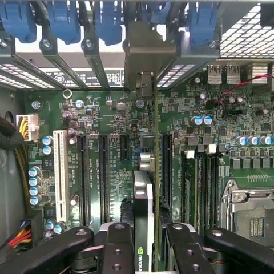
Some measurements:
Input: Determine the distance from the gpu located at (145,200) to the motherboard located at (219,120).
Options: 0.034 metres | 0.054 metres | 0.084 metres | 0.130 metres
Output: 0.130 metres
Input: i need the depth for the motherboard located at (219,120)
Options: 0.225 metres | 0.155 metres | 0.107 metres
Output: 0.225 metres
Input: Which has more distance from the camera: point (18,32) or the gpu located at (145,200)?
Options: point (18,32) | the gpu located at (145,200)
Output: the gpu located at (145,200)
